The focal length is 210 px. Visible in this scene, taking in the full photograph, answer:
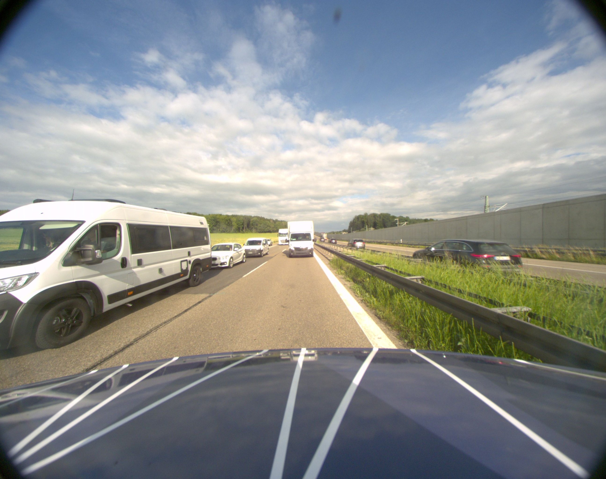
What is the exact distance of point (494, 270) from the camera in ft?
15.3

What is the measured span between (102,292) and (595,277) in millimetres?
10272

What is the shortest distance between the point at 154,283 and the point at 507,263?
25.6 feet

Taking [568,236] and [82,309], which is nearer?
[82,309]

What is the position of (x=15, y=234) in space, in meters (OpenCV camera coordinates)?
(-4.97, -0.13, 3.66)

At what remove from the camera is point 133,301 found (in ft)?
15.0

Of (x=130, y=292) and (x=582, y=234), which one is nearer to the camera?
(x=130, y=292)

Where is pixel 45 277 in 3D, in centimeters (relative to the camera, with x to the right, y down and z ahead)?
(-376, 51, 310)

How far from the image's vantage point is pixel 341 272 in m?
9.44

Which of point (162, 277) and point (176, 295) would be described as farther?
point (176, 295)

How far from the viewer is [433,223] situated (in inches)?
1605

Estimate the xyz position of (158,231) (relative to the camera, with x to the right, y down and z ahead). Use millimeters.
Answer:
(-3801, -276, 5558)

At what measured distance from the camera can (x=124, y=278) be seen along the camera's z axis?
4403 mm

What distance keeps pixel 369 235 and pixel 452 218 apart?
39063mm

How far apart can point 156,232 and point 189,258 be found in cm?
165

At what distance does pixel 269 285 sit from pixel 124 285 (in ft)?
14.0

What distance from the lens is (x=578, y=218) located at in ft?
63.1

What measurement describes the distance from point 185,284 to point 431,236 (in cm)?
4490

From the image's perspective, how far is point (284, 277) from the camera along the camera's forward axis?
9.19 meters

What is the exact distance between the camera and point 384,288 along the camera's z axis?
16.8 feet

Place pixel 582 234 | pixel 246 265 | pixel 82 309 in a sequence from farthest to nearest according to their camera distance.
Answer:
pixel 582 234
pixel 246 265
pixel 82 309

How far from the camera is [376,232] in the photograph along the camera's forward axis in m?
69.1

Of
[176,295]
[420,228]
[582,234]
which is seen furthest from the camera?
[420,228]
